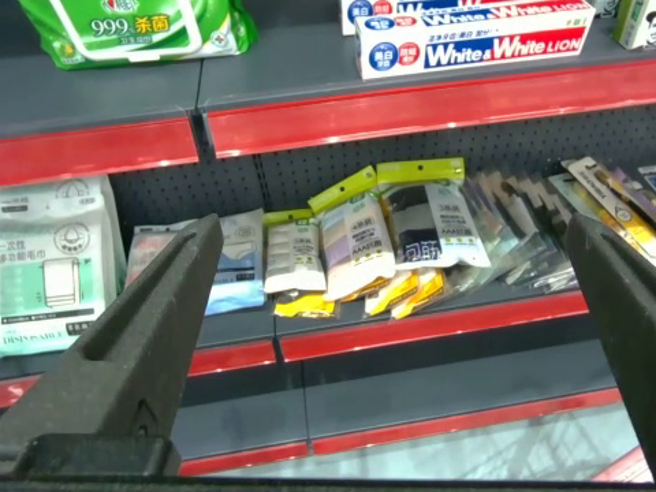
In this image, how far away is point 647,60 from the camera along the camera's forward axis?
0.41 meters

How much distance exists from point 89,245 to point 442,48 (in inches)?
23.82

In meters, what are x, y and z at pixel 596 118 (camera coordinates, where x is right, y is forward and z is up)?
(0.506, 0.819, 0.241)

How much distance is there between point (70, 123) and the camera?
39.8cm

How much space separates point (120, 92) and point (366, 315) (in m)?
0.46

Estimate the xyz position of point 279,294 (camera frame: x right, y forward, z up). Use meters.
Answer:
(-0.079, 0.752, -0.080)

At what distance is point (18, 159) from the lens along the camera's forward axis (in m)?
0.41

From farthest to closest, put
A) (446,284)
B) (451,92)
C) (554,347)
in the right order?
(554,347), (446,284), (451,92)

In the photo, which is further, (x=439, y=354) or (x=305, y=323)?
(x=439, y=354)

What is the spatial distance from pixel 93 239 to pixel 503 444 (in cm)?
101.4

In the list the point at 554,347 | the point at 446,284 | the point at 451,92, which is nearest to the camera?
the point at 451,92

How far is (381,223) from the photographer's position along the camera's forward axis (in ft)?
2.44

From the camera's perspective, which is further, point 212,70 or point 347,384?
point 347,384

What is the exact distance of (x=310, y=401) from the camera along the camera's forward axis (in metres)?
1.03

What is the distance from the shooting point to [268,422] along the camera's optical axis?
3.320 ft

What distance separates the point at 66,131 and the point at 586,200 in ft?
2.66

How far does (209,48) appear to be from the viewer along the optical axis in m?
0.45

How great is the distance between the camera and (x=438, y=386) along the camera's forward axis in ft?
3.34

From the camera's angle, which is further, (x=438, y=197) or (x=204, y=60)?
(x=438, y=197)

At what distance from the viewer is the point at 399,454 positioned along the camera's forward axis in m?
1.11

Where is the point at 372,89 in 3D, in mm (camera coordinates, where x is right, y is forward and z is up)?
(39, 396, 138)

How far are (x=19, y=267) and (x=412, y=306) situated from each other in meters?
0.61

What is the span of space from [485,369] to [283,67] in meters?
0.85
